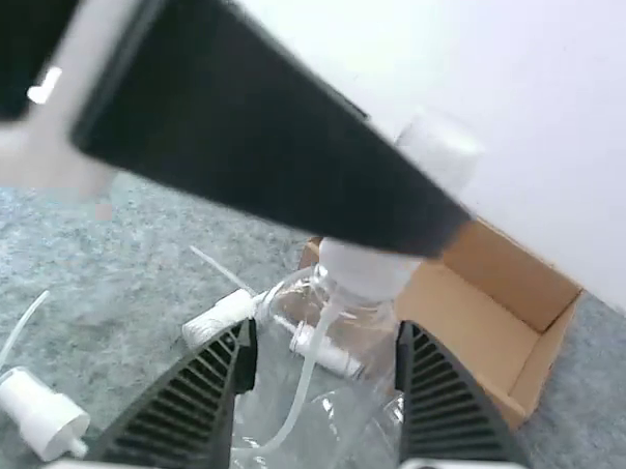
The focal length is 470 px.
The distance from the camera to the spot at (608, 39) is 369 millimeters.
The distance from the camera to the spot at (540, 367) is 292 millimeters.
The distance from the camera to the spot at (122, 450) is 80 millimeters.
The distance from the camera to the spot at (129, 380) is 239 millimeters.
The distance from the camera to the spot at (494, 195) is 472 millimeters.
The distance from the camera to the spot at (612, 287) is 428 millimeters.
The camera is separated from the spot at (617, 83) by 374 millimeters.
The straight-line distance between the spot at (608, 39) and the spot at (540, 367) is 267 millimeters.
